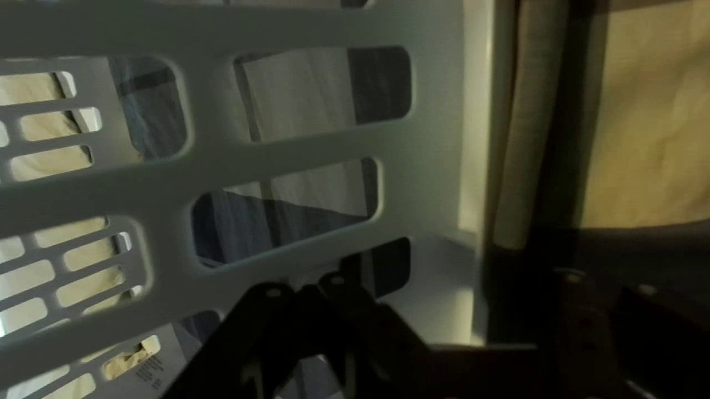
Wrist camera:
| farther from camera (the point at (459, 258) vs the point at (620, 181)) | The point at (459, 258) |
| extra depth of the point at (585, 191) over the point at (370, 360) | 0.054m |
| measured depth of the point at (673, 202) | 0.135m |
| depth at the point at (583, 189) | 0.141m |
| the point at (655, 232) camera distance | 0.139m |
